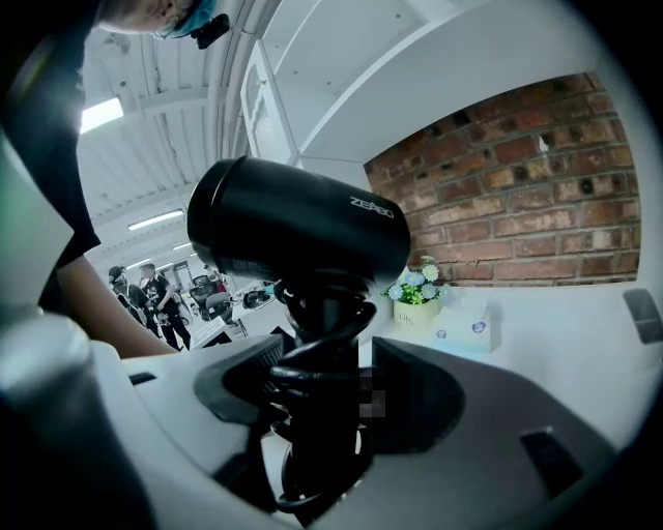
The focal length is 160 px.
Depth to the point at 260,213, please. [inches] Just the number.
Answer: 3.0
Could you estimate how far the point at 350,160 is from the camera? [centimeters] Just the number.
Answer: 41.8
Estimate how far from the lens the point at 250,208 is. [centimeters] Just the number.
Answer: 7.3
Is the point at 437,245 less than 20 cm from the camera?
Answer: No
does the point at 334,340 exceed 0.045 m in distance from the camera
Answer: Yes
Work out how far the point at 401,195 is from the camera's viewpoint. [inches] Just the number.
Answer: 18.4
